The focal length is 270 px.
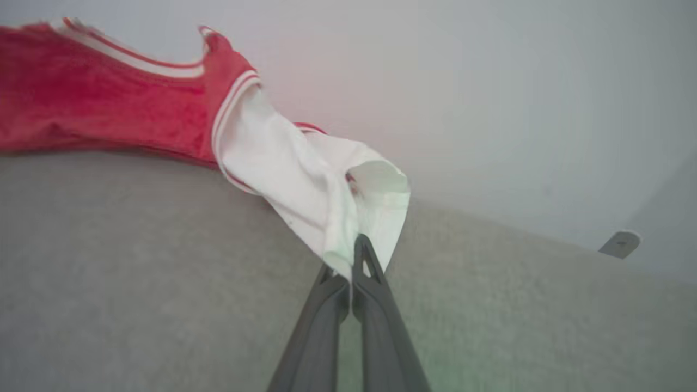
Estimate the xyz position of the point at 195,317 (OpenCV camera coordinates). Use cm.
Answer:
(-7.5, 4.9, 12.9)

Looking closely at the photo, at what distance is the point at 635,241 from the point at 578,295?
9.25 inches

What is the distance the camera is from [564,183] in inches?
11.63

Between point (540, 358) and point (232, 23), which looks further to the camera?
point (232, 23)

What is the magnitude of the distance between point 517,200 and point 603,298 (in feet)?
0.600

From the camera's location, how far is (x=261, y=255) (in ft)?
0.527

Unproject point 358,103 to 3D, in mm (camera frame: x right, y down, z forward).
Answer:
(10, -140, 331)

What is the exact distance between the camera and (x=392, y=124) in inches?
13.01

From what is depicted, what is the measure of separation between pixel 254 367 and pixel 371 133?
297 millimetres

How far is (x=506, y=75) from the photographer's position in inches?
10.26

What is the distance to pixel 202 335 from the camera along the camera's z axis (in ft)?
0.403

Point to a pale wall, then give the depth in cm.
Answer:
[517, 98], 26.8 cm

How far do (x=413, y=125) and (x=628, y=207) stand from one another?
0.834 ft

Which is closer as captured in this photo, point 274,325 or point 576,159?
point 274,325

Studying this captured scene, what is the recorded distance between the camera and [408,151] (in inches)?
13.47

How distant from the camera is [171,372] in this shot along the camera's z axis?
11.0cm

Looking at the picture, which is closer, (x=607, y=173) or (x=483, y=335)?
(x=483, y=335)

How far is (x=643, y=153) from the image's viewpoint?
252 millimetres

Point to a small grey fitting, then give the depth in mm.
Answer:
(621, 242), 308 mm
